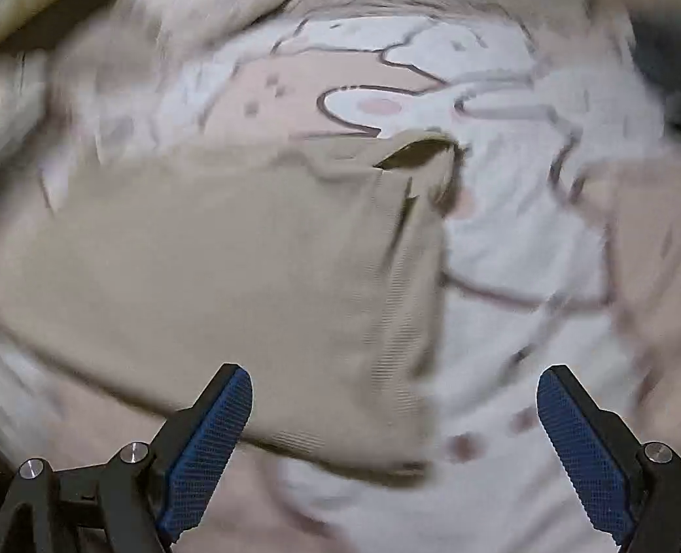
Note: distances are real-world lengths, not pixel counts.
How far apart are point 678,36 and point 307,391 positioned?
2.228ft

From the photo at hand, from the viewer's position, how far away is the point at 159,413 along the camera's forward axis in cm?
27.6

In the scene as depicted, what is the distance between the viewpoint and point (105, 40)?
0.754m

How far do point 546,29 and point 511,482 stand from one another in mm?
709

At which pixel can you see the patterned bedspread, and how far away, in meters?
(523,268), 0.285 meters

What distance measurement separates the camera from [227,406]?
9.7cm

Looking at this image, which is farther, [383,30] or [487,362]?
[383,30]

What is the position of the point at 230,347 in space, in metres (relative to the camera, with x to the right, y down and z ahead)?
(-0.084, 0.053, 0.296)

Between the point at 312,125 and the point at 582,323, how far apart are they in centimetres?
36.8

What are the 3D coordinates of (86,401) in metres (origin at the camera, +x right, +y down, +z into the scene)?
(-0.224, 0.109, 0.290)

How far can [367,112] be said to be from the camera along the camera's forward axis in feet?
1.501

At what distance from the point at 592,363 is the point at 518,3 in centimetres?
69.5

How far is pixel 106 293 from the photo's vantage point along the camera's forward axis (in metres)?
0.356

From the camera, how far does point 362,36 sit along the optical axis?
609 mm

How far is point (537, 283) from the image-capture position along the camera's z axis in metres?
0.275

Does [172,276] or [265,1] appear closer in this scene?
[172,276]

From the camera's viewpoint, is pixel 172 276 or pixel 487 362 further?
pixel 172 276

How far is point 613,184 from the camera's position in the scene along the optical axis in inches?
12.41

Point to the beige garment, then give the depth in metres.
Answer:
(236, 268), 0.342 metres
